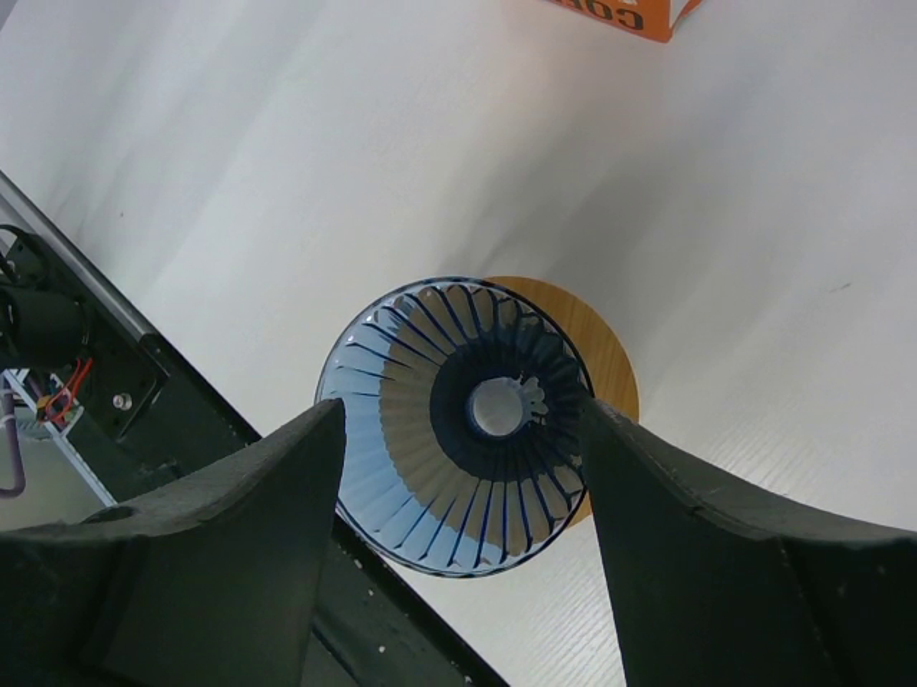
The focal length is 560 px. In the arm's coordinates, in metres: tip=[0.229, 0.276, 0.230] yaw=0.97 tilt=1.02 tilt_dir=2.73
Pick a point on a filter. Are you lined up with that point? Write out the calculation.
Filter: pixel (463, 387)
Going straight down, the gripper lands at: (528, 408)
Gap right in the image ≈ -0.028 m
Gap up in the image ≈ 0.010 m
Image right, in the arm's axes = (cos(yaw), sin(yaw)) = (cos(0.97), sin(0.97)) = (0.565, 0.825)
Image up, in the arm's axes = (-sin(yaw), cos(yaw)) = (-0.825, 0.565)
Move = gap right × image right + gap up × image up = -0.028 × (0.565, 0.825) + 0.010 × (-0.825, 0.565) = (-0.024, -0.017) m
Target = tip + move = (0.229, 0.276) + (-0.024, -0.017) = (0.205, 0.259) m
Distance to move = √((-0.024)² + (-0.017)²) = 0.029 m
Lined up (within 0.02 m)? 0.029 ≥ 0.02, so no
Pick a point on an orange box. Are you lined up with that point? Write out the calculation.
Orange box: pixel (654, 25)
Going straight down, the gripper lands at: (528, 408)
Gap right in the image ≈ 0.060 m
Gap up in the image ≈ 0.220 m
Image right, in the arm's axes = (cos(yaw), sin(yaw)) = (cos(0.97), sin(0.97)) = (0.565, 0.825)
Image up, in the arm's axes = (-sin(yaw), cos(yaw)) = (-0.825, 0.565)
Move = gap right × image right + gap up × image up = 0.060 × (0.565, 0.825) + 0.220 × (-0.825, 0.565) = (-0.148, 0.174) m
Target = tip + move = (0.229, 0.276) + (-0.148, 0.174) = (0.081, 0.450) m
Distance to move = √((-0.148)² + 0.174²) = 0.228 m
Lined up (within 0.02 m)? 0.228 ≥ 0.02, so no
